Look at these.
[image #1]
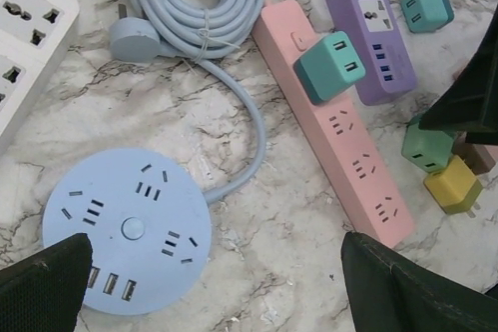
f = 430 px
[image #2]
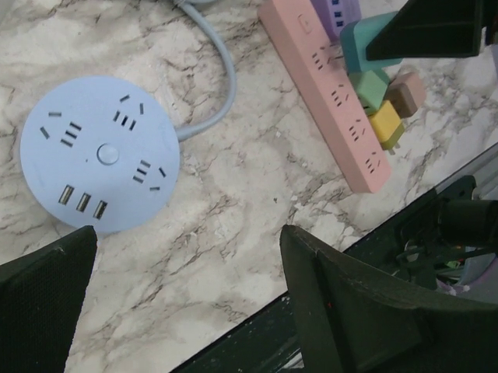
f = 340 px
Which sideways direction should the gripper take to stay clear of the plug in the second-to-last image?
left

